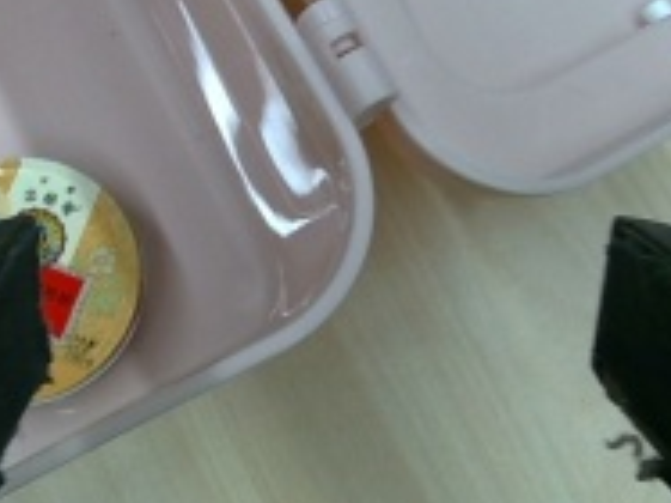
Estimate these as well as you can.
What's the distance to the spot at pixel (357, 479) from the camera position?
That's 242 millimeters.
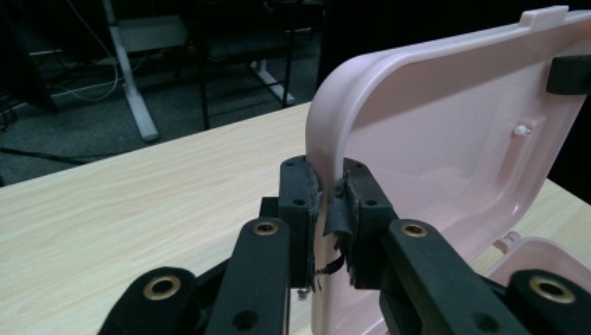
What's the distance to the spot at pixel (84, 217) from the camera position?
That's 356 millimeters.
